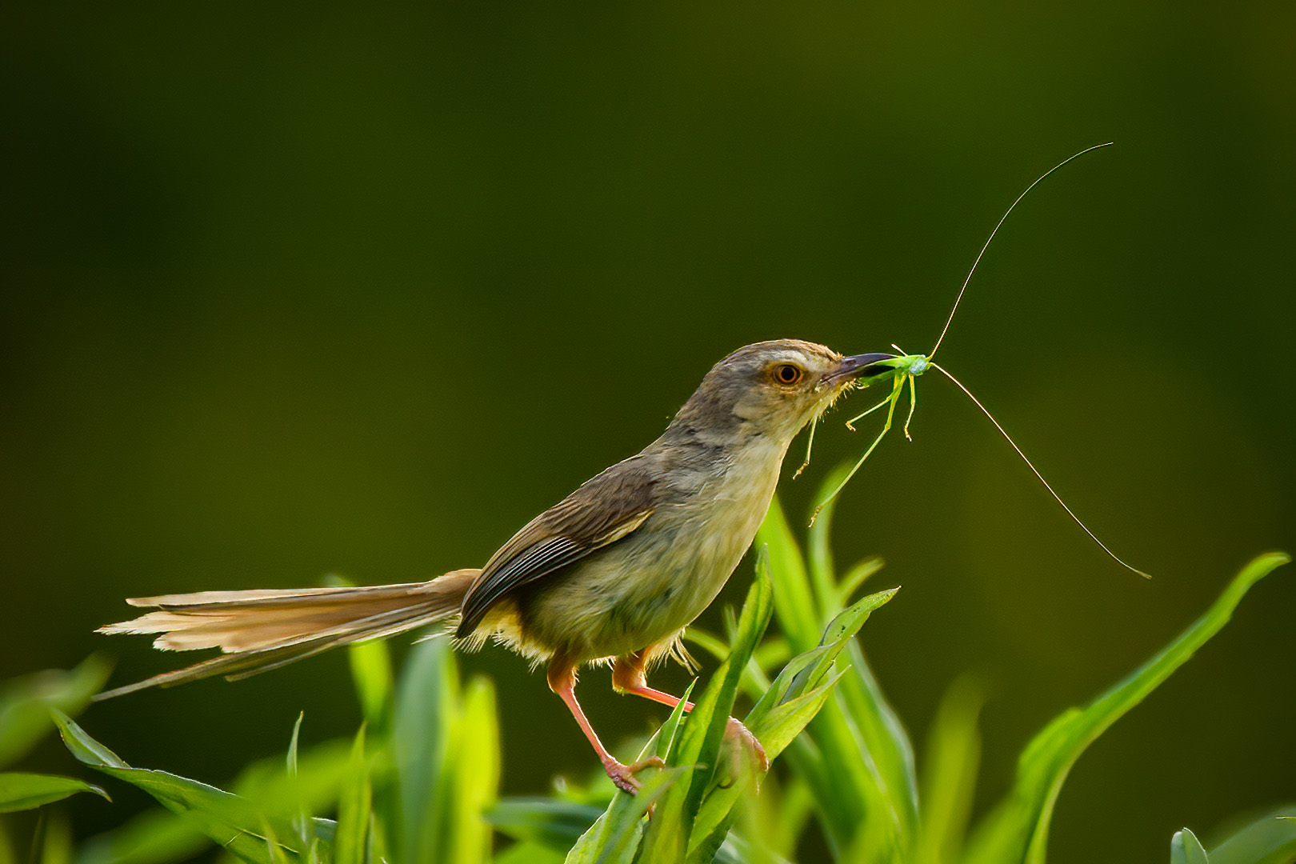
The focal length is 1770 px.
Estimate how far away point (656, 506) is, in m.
0.27
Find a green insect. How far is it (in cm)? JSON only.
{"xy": [926, 363], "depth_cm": 25.2}
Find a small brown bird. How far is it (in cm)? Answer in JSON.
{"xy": [564, 554], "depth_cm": 26.9}
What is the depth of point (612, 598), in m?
0.26
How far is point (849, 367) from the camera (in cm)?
28.0
